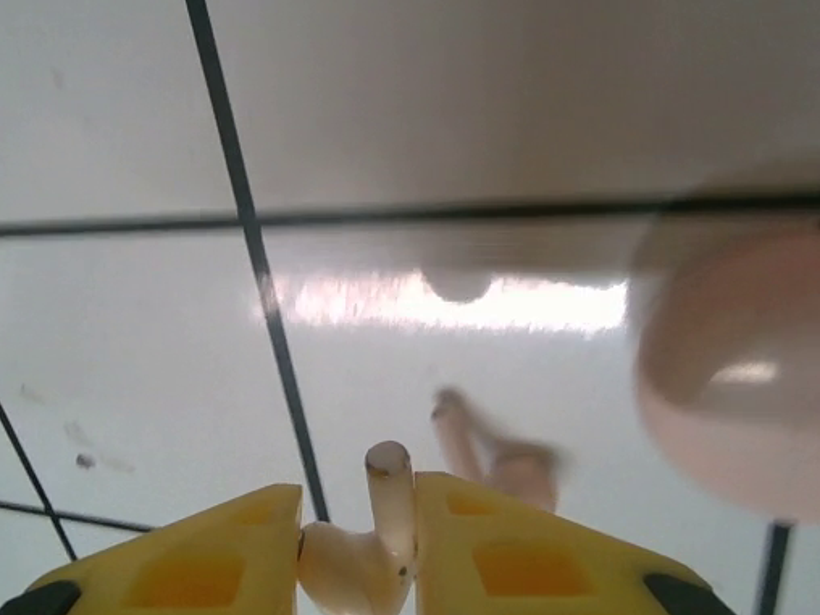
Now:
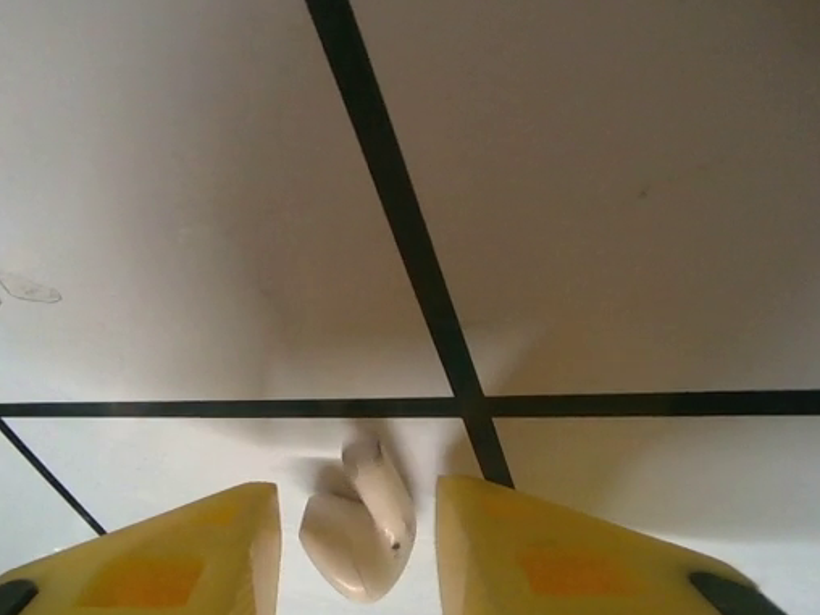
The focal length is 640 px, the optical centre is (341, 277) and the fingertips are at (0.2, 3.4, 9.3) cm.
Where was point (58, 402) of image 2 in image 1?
[110, 519]
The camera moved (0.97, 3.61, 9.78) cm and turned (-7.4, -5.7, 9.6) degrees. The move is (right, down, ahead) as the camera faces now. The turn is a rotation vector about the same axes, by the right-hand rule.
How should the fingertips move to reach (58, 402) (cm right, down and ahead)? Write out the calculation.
Same point in image 1: (110, 519)
Lens distortion: small
Corrected for the turn = (110, 519) rotated by (7.4, 5.7, -9.6) degrees = (221, 451)
Shift in x = 221 − 58 = 163 px
Pixels from centre = 221 − 341 = -120 px
Depth = (focal length × move right − pixels from centre × move ahead) / shift = (640 × 0.97 − (-120) × 9.78) / 163 = (620.8 − (-1173.6)) / 163 = 1794.4 / 163 = 11.0 cm
Right of the camera = (x − centre x) × depth / focal length = (58 − 341) × 11.0 / 640 = -4.9 cm
Down from the camera = (y − centre y) × depth / focal length = (402 − 277) × 11.0 / 640 = 2.1 cm
From the fingertips = (right, down, depth) − fingertips = (-4.9, 2.1, 11.0) − (0.2, 3.4, 9.3) = (-5.1, -1.3, 1.7) cm
Between the fingers? no
